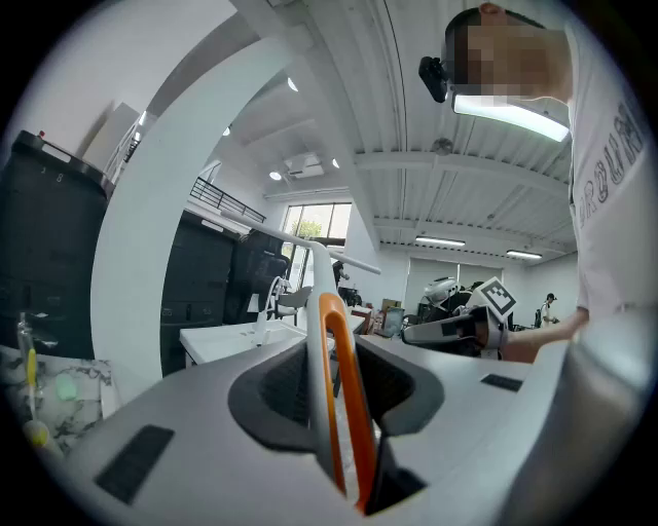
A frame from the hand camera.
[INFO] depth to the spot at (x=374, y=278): 502 cm.
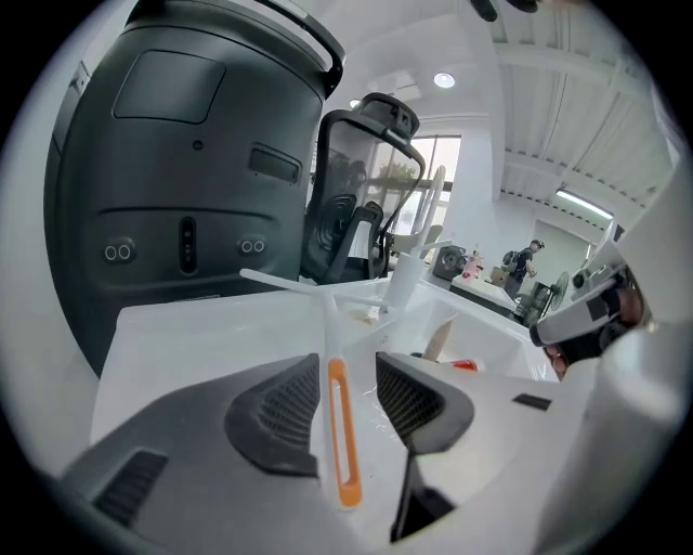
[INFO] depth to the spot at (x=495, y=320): 36 cm.
